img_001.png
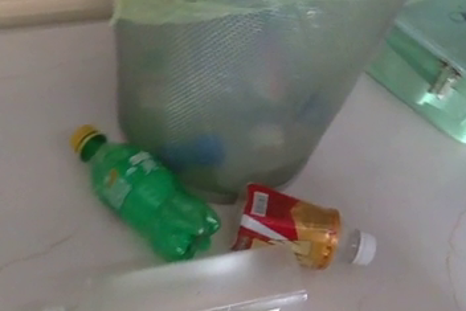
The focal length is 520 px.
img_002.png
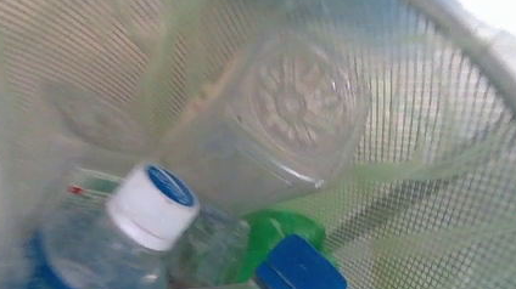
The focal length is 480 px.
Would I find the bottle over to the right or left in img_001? left
